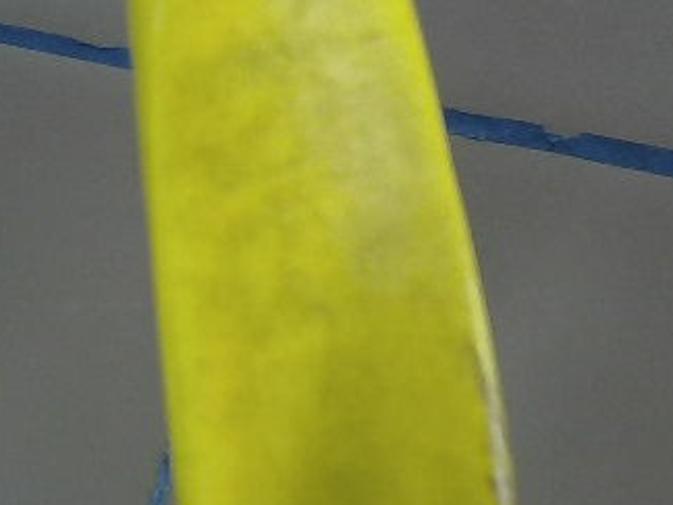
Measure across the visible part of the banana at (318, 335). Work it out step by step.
Real size ≈ 3.7 cm
Opposite edges: (163, 358), (484, 312)
Size in the image = √((484 − 163)² + (358 − 312)²) = 324 px
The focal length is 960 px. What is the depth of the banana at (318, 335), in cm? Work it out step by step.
Distance = focal length × real size ÷ size in the image = 960 × 3.7 ÷ 324 = 11.0 cm
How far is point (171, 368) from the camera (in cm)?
11.3
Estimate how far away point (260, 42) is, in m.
0.111
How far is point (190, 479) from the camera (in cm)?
10.9
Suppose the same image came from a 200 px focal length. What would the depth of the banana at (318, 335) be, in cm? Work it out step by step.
Distance = focal length × real size ÷ size in the image = 200 × 3.7 ÷ 324 = 2.3 cm
